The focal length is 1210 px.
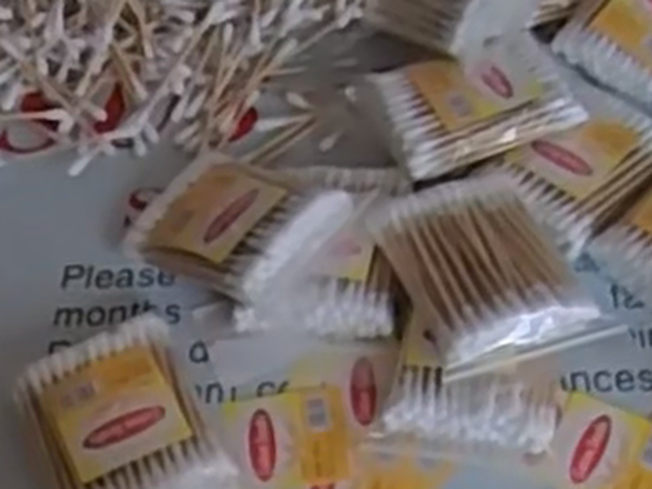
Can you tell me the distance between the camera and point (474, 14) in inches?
19.09

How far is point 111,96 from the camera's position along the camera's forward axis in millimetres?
539

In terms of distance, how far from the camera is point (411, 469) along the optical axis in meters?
0.407

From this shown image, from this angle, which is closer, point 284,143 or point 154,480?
point 154,480

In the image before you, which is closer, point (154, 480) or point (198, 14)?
point (154, 480)

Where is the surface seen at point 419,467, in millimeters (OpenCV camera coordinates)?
(32, 76, 407)

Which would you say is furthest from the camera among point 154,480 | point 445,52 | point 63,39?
point 63,39

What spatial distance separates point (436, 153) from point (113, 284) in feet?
0.445

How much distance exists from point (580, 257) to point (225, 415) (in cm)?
14.6

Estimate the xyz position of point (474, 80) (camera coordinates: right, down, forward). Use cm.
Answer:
(5.9, -6.5, 48.0)

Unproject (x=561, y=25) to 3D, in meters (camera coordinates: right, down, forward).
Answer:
(0.099, -0.092, 0.505)

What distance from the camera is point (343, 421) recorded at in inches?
16.75

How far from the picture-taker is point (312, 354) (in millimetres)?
441

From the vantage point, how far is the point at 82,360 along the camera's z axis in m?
0.433

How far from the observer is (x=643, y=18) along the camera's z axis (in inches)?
19.37

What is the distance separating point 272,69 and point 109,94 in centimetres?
7.3

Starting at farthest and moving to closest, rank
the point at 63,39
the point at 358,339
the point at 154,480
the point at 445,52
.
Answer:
the point at 63,39
the point at 445,52
the point at 358,339
the point at 154,480

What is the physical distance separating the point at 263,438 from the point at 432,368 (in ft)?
0.212

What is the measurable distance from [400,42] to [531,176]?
8.7 cm

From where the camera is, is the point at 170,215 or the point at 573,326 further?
the point at 170,215

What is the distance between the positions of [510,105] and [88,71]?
18.9cm

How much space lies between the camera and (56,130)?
0.525 meters

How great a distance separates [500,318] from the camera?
1.325 ft
